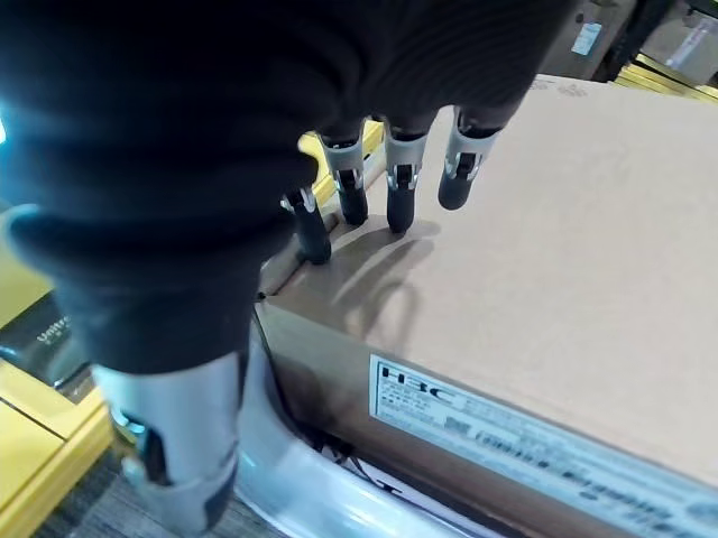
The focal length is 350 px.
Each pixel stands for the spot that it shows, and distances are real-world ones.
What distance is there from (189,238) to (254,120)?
0.066 feet

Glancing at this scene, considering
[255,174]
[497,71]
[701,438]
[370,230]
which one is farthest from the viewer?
[370,230]

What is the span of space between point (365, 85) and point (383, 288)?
0.095 meters

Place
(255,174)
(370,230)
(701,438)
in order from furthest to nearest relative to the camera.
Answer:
(370,230)
(701,438)
(255,174)

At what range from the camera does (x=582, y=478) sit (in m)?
0.145

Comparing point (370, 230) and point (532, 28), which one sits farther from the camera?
point (370, 230)

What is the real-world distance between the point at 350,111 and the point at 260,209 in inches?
1.59

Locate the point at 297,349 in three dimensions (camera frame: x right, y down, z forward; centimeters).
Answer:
(-2.2, 3.3, 17.9)

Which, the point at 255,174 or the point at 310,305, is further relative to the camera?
the point at 310,305

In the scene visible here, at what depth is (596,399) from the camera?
0.436 ft

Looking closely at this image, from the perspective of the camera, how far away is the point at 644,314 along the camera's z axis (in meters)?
0.154

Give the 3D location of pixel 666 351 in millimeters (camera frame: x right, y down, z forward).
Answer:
(134, 27, 144)

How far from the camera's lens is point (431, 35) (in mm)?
66

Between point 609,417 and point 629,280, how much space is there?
2.80 inches

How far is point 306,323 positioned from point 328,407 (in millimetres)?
68

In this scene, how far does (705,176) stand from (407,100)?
23.8 cm

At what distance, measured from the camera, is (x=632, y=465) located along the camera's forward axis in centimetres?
12.9

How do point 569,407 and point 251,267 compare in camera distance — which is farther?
point 569,407

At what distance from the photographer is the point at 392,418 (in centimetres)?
16.9

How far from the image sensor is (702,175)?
0.208 meters

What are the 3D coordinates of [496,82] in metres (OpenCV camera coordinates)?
(0.035, -0.046, 0.080)

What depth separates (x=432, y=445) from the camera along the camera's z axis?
0.168 metres

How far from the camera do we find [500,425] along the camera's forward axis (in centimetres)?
13.6
